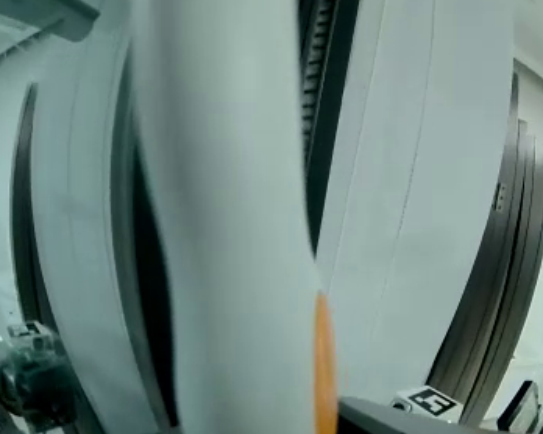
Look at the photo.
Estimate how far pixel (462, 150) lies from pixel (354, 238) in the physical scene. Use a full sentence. Going straight from pixel (354, 238) to pixel (462, 150) covers 18.6cm.
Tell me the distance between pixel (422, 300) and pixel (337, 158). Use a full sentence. Pixel (422, 300) and pixel (337, 158) are 22.5cm apart.
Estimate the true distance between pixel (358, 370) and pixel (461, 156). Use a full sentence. A string stretched from pixel (358, 370) to pixel (461, 156) would measure 33.5cm.
